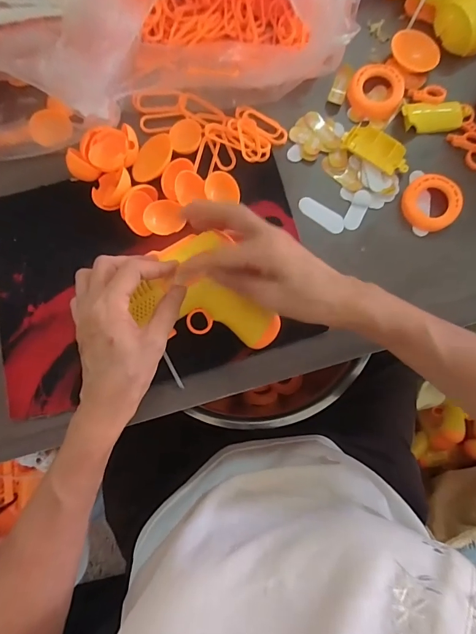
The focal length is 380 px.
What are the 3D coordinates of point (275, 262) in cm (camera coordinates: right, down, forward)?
(2.8, -4.1, 28.2)

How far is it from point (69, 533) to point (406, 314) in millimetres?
298

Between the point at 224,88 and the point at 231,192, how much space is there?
0.379 feet

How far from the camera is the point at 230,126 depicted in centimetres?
40.8

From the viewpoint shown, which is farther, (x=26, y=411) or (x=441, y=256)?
(x=441, y=256)

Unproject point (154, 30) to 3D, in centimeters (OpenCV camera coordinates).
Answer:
(-9.0, -31.1, 41.3)

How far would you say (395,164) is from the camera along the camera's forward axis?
0.398m

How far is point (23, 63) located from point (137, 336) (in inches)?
10.25

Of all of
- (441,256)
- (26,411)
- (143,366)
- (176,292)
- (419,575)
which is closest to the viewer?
(419,575)

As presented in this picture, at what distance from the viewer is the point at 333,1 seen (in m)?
0.284

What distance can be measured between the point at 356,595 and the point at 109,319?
0.225 metres

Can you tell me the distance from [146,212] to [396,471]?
418mm

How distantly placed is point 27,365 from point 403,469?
448 mm

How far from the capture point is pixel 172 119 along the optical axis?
16.39 inches

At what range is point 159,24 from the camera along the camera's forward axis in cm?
41.0

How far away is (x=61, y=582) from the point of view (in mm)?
283

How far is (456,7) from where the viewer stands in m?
0.404

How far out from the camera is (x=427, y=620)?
187mm

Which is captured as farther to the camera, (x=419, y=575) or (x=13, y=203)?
(x=13, y=203)

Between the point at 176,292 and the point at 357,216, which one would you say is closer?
the point at 176,292

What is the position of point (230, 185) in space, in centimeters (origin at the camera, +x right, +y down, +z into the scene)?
(-0.8, -13.4, 38.9)

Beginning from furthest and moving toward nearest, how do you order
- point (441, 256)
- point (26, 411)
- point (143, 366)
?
point (441, 256), point (26, 411), point (143, 366)

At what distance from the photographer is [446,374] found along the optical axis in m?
0.305
